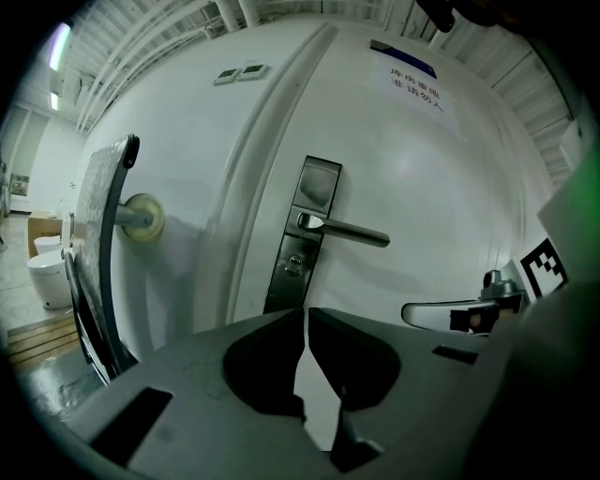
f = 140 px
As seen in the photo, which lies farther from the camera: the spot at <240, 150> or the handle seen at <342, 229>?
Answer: The spot at <240, 150> is further away.
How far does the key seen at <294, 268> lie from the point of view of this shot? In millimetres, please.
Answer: Roughly 241 millimetres from the viewpoint.
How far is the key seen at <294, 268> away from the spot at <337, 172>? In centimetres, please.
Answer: ~18.9 centimetres
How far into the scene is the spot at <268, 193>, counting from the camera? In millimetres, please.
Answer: Approximately 251 millimetres.
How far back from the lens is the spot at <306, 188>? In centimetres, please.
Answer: 23.9 centimetres, roughly.
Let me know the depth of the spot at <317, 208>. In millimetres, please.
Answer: I'd estimate 238 millimetres.
